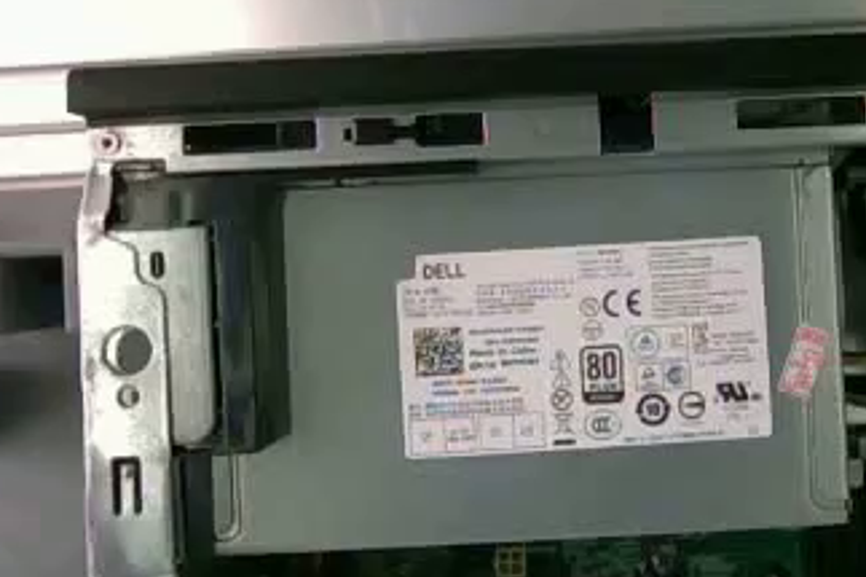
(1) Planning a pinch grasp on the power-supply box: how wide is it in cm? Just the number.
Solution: 10.6
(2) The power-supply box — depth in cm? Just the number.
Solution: 22.3
